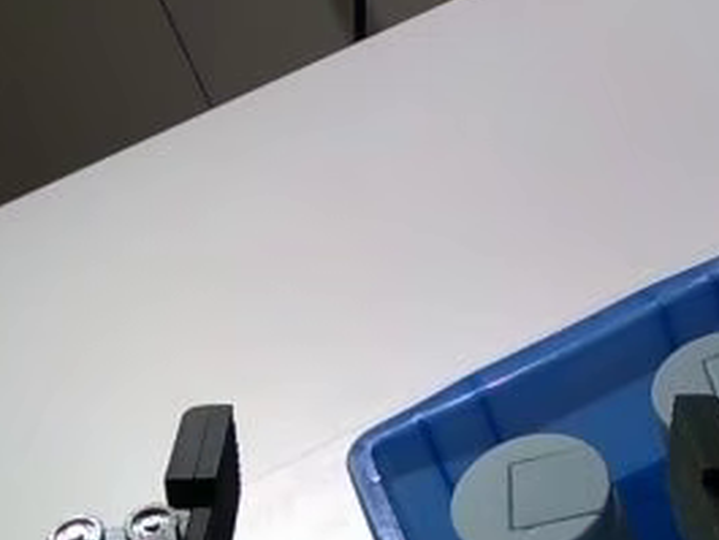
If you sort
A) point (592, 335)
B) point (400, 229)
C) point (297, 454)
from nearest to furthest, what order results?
point (592, 335), point (297, 454), point (400, 229)

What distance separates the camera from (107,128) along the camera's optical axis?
2.13 meters

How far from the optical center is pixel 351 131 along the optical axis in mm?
747

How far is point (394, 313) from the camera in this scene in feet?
1.86

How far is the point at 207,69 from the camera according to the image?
2119 millimetres

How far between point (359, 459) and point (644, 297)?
0.12 m

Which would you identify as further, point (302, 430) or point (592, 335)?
point (302, 430)

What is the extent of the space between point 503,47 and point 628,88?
0.13 metres

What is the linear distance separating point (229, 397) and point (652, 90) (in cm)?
31.9

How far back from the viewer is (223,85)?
7.030ft

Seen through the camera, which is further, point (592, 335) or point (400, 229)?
point (400, 229)

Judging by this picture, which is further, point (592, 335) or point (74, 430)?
point (74, 430)

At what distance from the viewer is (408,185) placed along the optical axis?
661 millimetres

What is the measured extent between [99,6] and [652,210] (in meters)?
1.65

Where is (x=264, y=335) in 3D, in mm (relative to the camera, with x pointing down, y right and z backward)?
(35, -51, -593)

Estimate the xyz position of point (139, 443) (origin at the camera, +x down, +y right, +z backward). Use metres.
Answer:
(0.087, -0.111, -0.560)

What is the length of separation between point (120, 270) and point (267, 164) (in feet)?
0.41

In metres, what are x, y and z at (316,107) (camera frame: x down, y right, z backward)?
(-0.124, -0.033, -0.807)

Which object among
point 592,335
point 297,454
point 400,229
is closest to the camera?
point 592,335

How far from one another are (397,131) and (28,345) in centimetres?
27.3

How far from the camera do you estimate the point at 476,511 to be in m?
0.32

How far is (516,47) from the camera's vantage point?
2.488 feet

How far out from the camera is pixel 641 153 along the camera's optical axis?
604 mm
